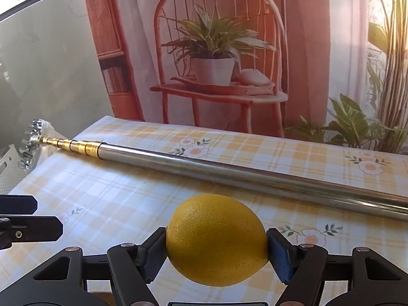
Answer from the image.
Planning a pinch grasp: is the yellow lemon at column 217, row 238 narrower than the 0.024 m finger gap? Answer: No
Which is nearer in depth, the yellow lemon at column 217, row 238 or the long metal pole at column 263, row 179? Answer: yellow lemon
